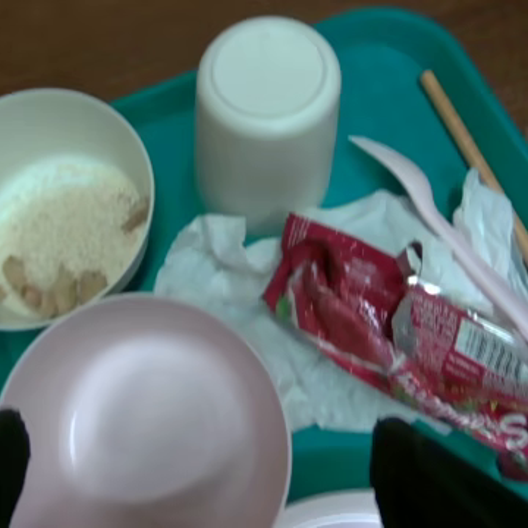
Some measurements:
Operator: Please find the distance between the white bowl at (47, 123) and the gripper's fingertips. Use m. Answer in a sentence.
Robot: The gap from the gripper tips to the white bowl at (47, 123) is around 0.202 metres.
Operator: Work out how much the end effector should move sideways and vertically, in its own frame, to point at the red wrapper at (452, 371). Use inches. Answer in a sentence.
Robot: The alignment correction needed for the red wrapper at (452, 371) in the gripper's frame is 4.3 inches to the right and 2.3 inches down.
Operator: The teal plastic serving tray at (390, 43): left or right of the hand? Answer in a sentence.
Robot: The side of the gripper that the teal plastic serving tray at (390, 43) is on is the right.
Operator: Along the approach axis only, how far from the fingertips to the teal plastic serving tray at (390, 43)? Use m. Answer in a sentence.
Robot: To be level with the teal plastic serving tray at (390, 43), the gripper must still advance 0.235 metres.
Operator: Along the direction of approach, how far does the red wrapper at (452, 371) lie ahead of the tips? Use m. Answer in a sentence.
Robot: Along where the gripper points, the separation between its tips and the red wrapper at (452, 371) is 0.092 metres.
